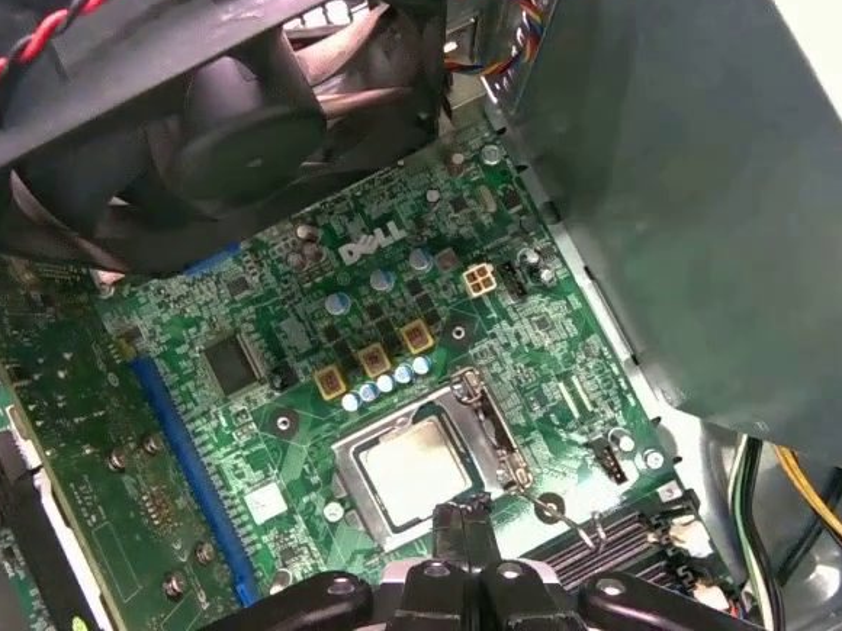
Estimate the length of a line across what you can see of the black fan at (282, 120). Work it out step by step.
Physical span ≈ 9.5 cm
Opposite edges: (14, 252), (440, 43)
Apparent span = √((440 − 14)² + (252 − 43)²) = 475 px
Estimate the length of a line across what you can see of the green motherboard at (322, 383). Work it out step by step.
Physical span ≈ 18.3 cm
Opposite edges: (44, 455), (591, 314)
Apparent span = √((591 − 44)² + (455 − 314)²) = 565 px
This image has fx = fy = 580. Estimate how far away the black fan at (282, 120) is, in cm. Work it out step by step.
Distance from the camera = focal length × physical span / apparent span = 580 × 9.5 / 475 = 11.6 cm
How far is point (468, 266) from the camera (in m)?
0.222
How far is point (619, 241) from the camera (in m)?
0.186
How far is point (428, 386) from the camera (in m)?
0.219
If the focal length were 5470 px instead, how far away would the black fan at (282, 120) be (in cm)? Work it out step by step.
Distance from the camera = focal length × physical span / apparent span = 5470 × 9.5 / 475 = 109.4 cm
